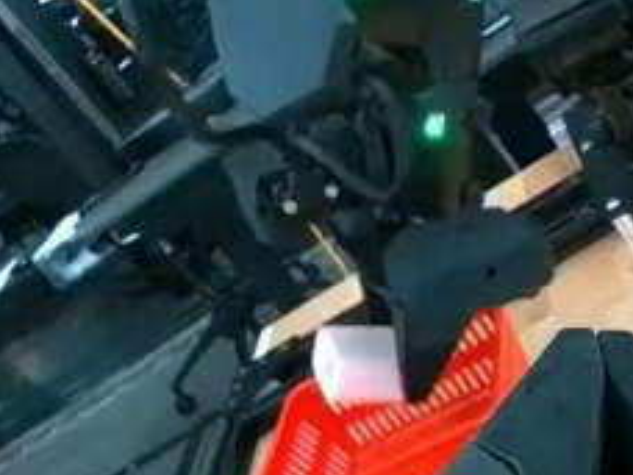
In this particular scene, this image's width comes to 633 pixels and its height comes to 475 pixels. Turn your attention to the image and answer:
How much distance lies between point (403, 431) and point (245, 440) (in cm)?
16.4

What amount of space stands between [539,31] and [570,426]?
457mm

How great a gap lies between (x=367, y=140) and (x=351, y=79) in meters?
0.037

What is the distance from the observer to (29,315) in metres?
2.065

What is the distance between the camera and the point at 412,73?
37.1 centimetres

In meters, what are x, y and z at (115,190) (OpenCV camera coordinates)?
(-0.213, -0.052, 1.040)

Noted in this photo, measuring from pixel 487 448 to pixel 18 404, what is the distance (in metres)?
4.020

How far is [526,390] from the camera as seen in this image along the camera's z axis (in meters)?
0.084

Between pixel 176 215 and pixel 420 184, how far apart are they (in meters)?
0.648

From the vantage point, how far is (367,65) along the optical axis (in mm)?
352

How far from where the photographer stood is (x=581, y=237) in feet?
1.910

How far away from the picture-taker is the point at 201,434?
9.516 feet

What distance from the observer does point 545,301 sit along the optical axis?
562mm

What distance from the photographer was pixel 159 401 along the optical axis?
3321mm

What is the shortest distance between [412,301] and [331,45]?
0.335ft

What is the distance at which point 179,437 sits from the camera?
9.757ft

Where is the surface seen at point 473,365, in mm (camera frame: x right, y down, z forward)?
(91, 73, 512)

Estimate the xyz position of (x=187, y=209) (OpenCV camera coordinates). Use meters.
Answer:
(-0.131, -0.030, 0.993)
